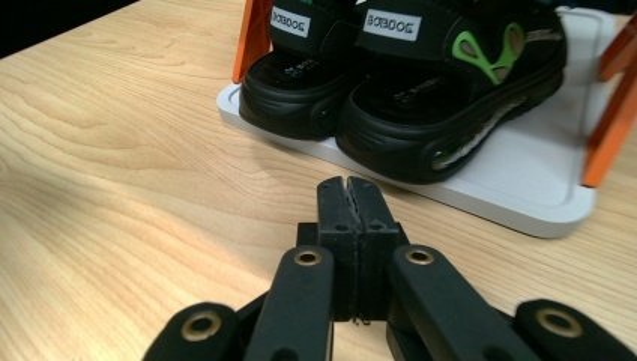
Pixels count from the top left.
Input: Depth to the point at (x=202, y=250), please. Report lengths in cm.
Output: ~17.2 cm
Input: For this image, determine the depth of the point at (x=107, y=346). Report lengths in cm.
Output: ~14.3 cm
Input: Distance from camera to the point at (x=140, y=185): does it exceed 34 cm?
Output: No
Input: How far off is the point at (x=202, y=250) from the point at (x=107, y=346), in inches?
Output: ~2.2 in
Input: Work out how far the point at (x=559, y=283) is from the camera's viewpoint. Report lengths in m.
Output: ~0.143 m
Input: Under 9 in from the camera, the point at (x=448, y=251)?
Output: Yes
